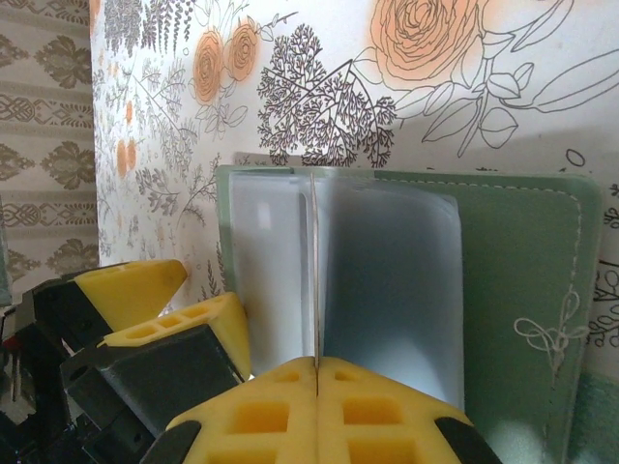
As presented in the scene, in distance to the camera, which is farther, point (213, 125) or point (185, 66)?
point (185, 66)

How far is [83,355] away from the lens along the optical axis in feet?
0.42

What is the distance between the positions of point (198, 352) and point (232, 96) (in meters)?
0.13

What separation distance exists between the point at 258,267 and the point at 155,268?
0.331ft

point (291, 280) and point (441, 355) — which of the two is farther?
point (291, 280)

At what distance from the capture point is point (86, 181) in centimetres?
55.7

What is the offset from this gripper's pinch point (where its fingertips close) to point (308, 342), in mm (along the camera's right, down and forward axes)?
(-3, 8, 53)

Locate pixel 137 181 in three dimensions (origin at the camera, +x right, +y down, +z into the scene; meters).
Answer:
(-0.159, -0.046, 0.342)

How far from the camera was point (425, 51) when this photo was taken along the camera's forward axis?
0.350 ft

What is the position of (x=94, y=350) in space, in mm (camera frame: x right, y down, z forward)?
(-76, 42, 131)

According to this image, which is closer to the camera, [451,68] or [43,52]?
[451,68]

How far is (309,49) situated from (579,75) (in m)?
0.10

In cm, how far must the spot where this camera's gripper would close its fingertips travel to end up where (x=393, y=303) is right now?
3.3

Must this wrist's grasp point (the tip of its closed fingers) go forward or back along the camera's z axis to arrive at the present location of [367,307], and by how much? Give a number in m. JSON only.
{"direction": "forward", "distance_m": 0.027}

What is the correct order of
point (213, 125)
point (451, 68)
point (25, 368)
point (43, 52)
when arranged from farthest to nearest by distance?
point (43, 52) → point (213, 125) → point (25, 368) → point (451, 68)

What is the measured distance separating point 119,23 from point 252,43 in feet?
0.88

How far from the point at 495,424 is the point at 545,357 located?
2.4 cm

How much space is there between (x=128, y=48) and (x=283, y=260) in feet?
1.00

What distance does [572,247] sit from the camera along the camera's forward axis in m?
0.08

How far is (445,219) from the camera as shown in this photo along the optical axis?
9.7 centimetres

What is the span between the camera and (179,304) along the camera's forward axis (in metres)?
0.28

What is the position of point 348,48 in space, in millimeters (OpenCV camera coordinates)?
(13, -63, 130)

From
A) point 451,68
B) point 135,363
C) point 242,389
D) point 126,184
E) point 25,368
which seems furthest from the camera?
point 126,184

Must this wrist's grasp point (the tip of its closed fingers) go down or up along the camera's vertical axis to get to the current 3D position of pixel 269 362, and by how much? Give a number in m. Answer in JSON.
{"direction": "down", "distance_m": 0.023}

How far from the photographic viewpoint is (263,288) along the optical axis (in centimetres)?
16.8

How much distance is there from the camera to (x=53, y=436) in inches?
5.23

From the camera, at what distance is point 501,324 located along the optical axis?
9.2 cm
